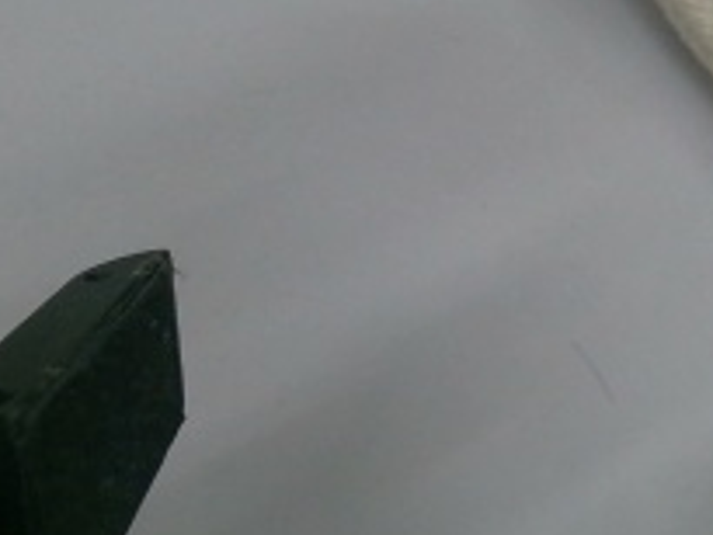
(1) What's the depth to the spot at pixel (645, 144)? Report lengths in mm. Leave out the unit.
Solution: 179
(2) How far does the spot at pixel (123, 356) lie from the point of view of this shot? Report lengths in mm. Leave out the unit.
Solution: 82
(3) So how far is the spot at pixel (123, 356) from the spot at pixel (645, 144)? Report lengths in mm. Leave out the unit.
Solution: 141
